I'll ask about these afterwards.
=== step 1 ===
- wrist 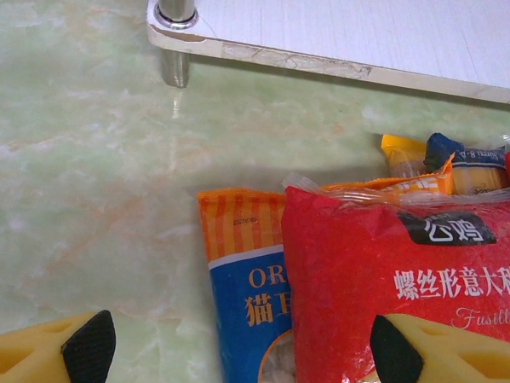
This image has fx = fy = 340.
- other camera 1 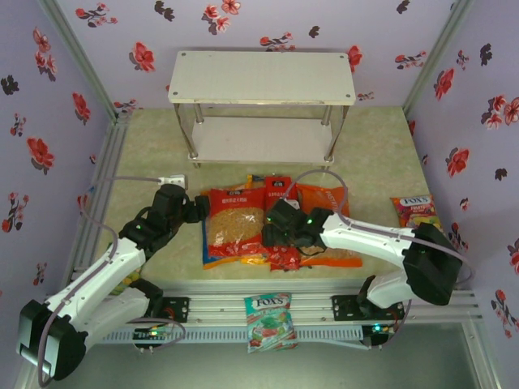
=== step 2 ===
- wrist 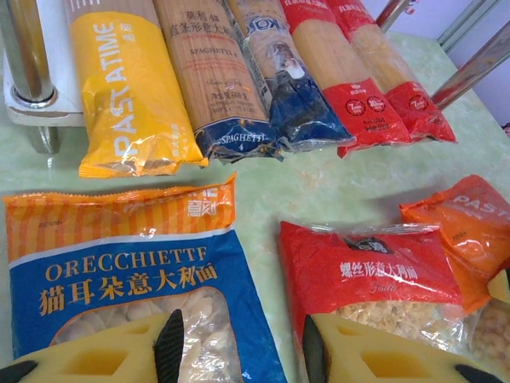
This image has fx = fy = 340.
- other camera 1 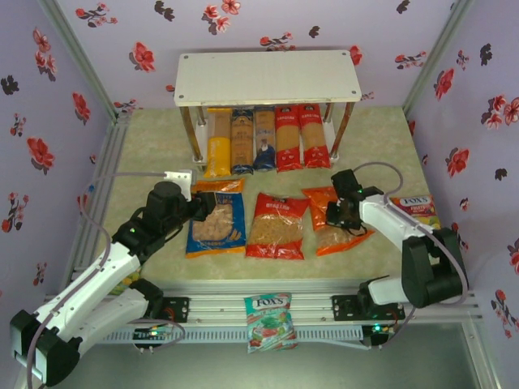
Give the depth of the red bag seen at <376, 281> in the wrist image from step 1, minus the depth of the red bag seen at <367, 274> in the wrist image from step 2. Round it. -14 cm
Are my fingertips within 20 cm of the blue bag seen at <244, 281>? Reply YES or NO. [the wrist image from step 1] YES
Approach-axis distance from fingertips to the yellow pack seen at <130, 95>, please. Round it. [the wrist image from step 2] 18 cm
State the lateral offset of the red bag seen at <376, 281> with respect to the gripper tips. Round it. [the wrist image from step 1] Right by 6 cm
